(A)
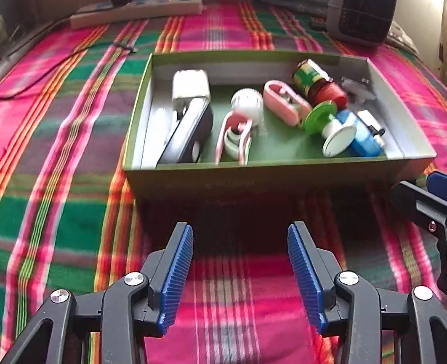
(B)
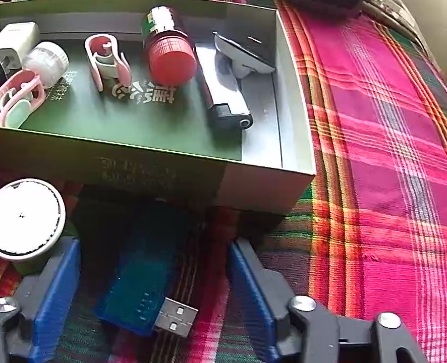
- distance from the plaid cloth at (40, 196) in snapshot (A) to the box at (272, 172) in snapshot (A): 7.0 inches
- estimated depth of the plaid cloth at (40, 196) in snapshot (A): 6.7 inches
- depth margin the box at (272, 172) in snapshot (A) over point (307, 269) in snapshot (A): 2.8 inches
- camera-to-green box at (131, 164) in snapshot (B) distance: 4.8 inches
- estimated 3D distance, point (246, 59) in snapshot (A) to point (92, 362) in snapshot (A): 11.1 inches
